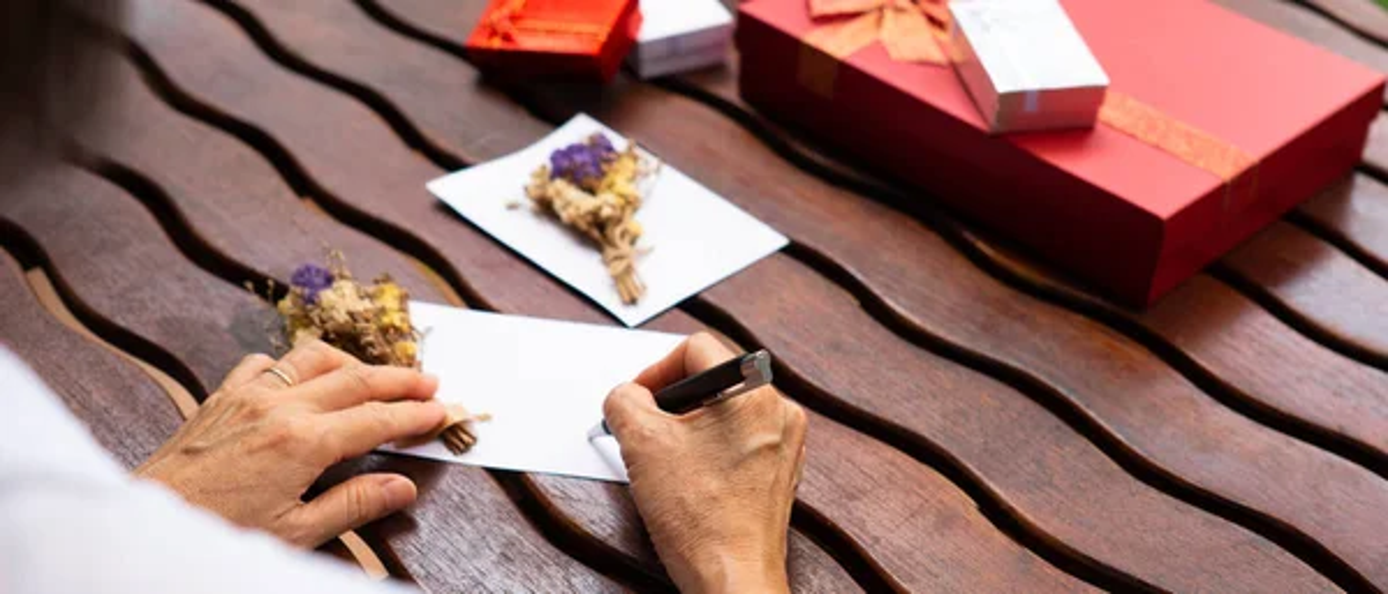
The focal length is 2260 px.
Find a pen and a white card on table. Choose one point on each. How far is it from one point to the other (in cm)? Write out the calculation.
Pen: pixel (709, 387), depth ≈ 99.0 cm
White card on table: pixel (665, 223), depth ≈ 119.3 cm
Offset in the image plane ≈ 8.2 cm
Depth offset = 119.3 - 99.0 = 20.3 cm
Distance = sqrt(offset in the image plane^2 + depth offset^2) = sqrt(8.2^2 + 20.3^2) = 21.9 cm
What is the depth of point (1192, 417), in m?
1.071
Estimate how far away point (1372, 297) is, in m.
1.140
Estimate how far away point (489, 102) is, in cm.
130.2
